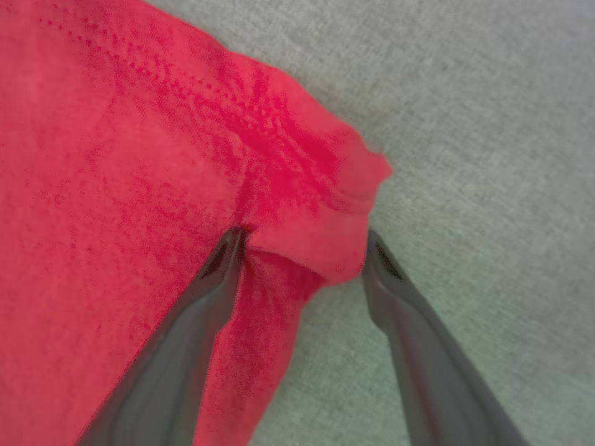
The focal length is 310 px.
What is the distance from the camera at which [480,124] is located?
0.308 feet

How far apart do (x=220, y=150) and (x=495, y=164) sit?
3.56 inches

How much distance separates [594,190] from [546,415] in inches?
3.34

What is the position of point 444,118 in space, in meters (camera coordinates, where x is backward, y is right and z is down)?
(-0.094, 0.046, -0.033)

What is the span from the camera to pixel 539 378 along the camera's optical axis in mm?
107

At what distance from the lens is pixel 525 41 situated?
0.297ft

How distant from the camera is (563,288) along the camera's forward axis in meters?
0.101

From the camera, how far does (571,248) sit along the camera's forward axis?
0.324 ft

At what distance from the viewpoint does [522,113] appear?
0.307 feet

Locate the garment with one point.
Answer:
[54, 186]

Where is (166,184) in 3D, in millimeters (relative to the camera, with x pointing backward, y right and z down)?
(-106, -47, -14)

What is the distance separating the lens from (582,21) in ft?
0.293

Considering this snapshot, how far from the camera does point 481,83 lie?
0.092 meters

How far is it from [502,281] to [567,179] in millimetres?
39

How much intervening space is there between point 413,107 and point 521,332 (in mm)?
85
